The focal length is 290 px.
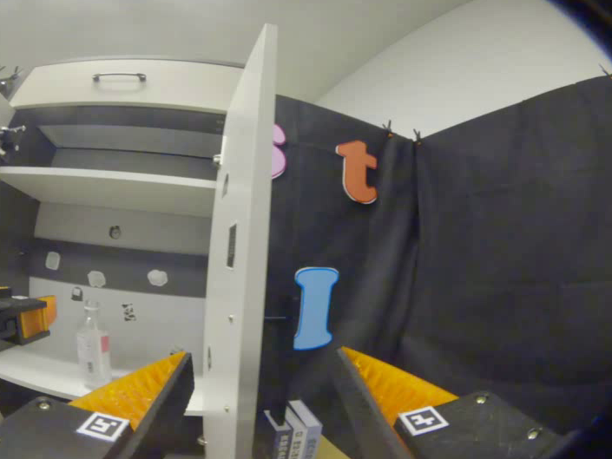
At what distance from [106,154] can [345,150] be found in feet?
2.612

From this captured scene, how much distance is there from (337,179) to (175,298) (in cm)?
67.4

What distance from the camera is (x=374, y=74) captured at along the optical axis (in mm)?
1529

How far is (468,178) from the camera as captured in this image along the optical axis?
36.30 inches

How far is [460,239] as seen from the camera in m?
0.910

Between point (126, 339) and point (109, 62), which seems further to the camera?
point (126, 339)

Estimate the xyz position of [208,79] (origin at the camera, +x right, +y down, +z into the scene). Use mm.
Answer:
(-180, -346, 461)

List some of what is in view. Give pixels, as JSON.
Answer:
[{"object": "bottle", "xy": [92, 348]}]

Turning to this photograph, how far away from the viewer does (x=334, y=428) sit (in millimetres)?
829

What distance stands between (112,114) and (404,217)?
101.3 centimetres

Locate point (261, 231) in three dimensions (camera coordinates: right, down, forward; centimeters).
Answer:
(-3.1, 0.1, 19.3)

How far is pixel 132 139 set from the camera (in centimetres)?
54.9

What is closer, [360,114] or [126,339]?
[126,339]

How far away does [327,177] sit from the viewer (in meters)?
0.938

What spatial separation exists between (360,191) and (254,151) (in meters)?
0.826

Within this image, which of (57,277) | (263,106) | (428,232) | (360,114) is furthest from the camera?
(360,114)

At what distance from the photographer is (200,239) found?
70.4cm

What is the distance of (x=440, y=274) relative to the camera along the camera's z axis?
3.096 feet
